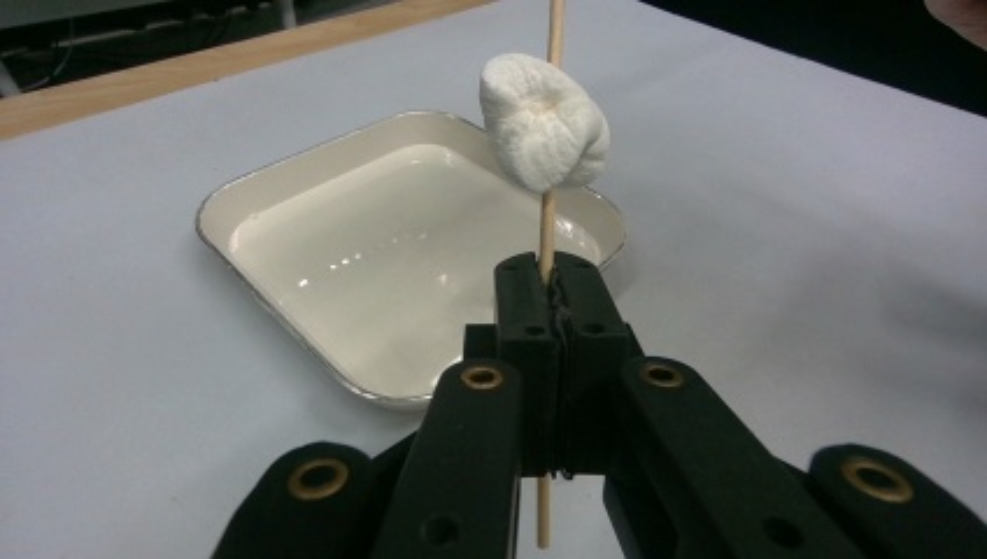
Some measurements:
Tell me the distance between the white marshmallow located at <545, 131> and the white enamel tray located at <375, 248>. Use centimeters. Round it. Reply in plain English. Best guess: 14 centimetres.
